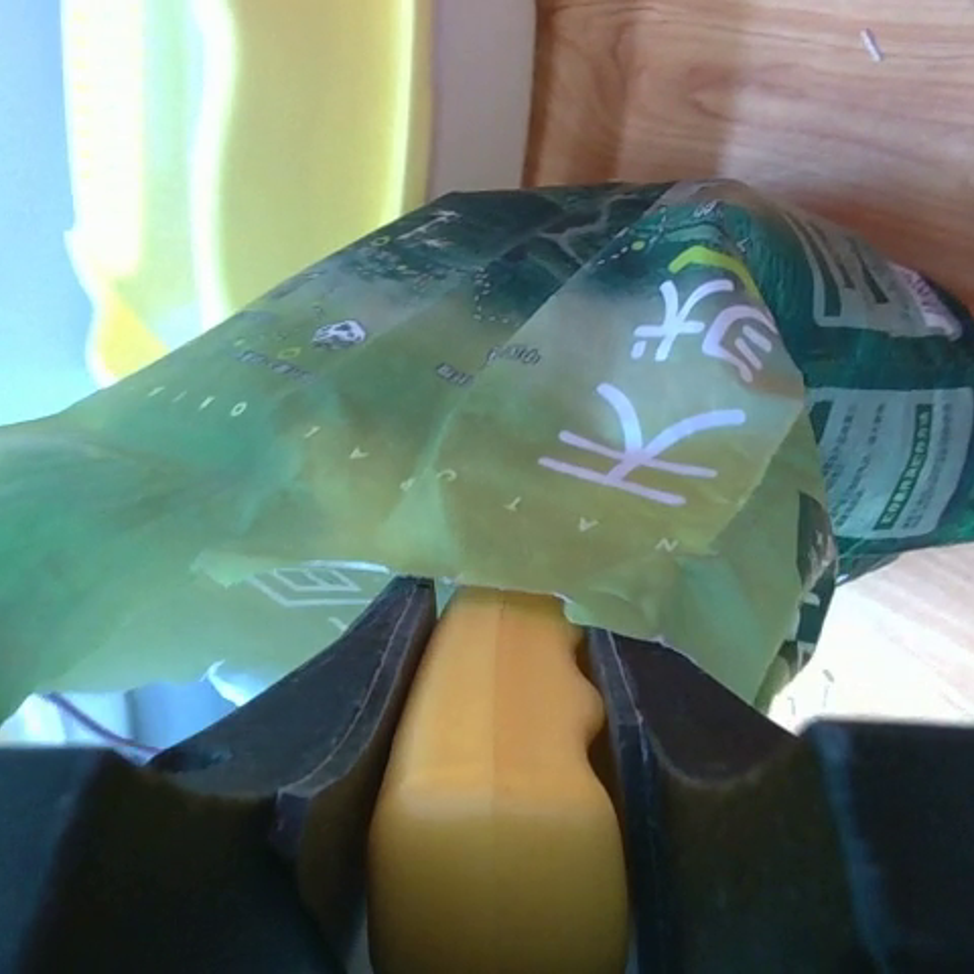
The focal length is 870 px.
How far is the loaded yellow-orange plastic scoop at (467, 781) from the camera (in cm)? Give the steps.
Physical span ≈ 1.9 cm
Edges: (384, 781), (597, 781)
Apparent span = 597 - 384 = 213 px
Depth = focal length * physical span / apparent span = 870 * 1.9 / 213 = 7.8 cm
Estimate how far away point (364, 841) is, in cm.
7.7
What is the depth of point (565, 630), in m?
0.112
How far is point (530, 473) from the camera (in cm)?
14.8
